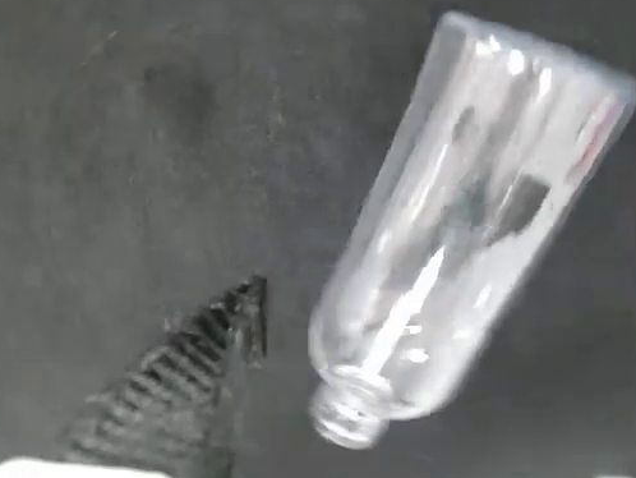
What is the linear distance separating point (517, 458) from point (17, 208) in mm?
166

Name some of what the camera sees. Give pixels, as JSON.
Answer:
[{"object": "uncapped bottle", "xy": [469, 226]}]

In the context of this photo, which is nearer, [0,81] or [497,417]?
[0,81]

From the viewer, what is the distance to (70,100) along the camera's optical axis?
5.72 inches

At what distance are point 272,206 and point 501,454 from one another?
4.21 inches

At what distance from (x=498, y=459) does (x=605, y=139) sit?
105 millimetres

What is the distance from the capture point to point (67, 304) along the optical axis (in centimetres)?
17.2

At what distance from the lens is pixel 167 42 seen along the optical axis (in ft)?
0.450

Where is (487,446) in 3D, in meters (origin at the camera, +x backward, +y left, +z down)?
(-0.183, -0.053, 0.065)

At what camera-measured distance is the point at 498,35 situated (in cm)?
12.7

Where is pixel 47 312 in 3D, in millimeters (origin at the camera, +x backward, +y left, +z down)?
(-174, 80, 22)

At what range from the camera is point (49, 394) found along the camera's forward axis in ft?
0.616

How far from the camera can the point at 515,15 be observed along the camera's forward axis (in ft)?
0.420

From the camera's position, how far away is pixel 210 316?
0.368 feet

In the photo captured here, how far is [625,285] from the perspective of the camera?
0.510 ft

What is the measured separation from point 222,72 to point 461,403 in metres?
0.118
